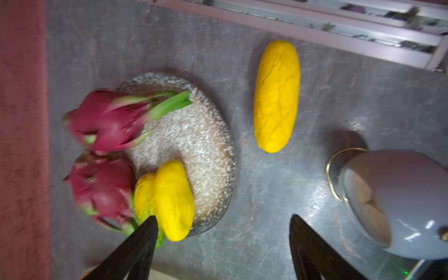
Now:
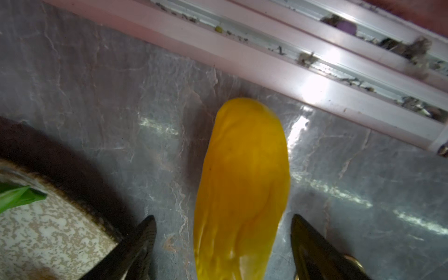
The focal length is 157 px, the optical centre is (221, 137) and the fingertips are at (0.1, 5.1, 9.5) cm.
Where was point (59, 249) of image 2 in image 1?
[188, 137]
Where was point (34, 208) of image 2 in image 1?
[183, 111]
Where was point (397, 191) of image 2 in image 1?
[394, 95]
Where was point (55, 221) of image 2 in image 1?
[190, 119]
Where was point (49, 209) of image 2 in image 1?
[189, 112]
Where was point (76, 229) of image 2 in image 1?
[199, 124]
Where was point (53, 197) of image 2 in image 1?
[195, 102]
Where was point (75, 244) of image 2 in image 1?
[196, 134]
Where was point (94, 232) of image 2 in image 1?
[208, 125]
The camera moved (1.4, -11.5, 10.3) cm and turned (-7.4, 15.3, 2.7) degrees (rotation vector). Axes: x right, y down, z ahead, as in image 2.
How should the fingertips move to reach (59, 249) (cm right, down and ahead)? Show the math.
Match in image 1: (188, 137)
Lens distortion: small
Without the rotation = (188, 137) rotated by (7.4, -15.3, -2.7) degrees = (139, 118)
Parallax in y = 118 - 249 = -131 px
Pixels from centre = 118 - 137 = -19 px
Depth = (focal length * move down - pixels from centre * move ahead) / parallax = (157 * (-11.5) - (-19) * 10.3) / (-131) = (-1805.5 - (-195.7)) / (-131) = -1609.8 / (-131) = 12.3 cm
Right of the camera ≈ -12.7 cm
Down from the camera ≈ 8.2 cm
Offset = (right, down, depth) - fingertips = (-12.7, 8.2, 12.3) - (0.1, 5.1, 9.5) = (-12.8, 3.1, 2.8) cm
Between the fingers? no
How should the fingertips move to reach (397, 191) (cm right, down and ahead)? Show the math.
Match in image 1: (394, 95)
Lens distortion: small
Without the rotation = (394, 95) rotated by (7.4, -15.3, -2.7) degrees = (323, 78)
Parallax in y = 78 - 191 = -113 px
Pixels from centre = 78 - 137 = -59 px
Depth = (focal length * move down - pixels from centre * move ahead) / parallax = (157 * (-11.5) - (-59) * 10.3) / (-113) = (-1805.5 - (-607.7)) / (-113) = -1197.8 / (-113) = 10.6 cm
Right of the camera ≈ 11.9 cm
Down from the camera ≈ 3.4 cm
Offset = (right, down, depth) - fingertips = (11.9, 3.4, 10.6) - (0.1, 5.1, 9.5) = (11.8, -1.7, 1.1) cm
Between the fingers? no
